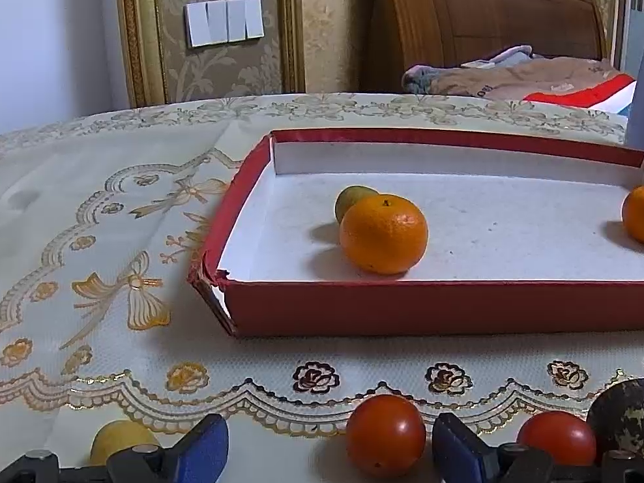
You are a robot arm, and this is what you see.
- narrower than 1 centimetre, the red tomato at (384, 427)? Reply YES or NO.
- NO.
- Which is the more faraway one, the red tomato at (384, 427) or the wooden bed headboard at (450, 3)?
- The wooden bed headboard.
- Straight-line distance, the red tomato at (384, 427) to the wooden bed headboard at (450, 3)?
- 145.1 centimetres.
